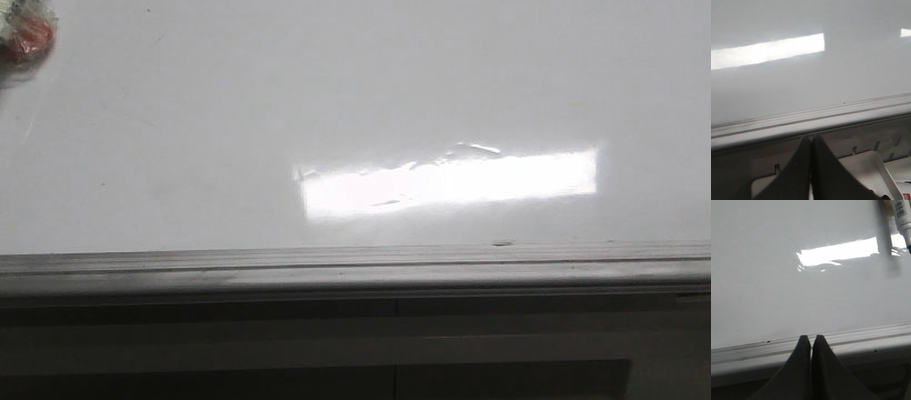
To aim the arm at the uncapped marker at (x=903, y=221), jog it 10.1 cm right and 6.4 cm up.
To be level with the uncapped marker at (x=903, y=221), the gripper must still advance 13.7 cm.
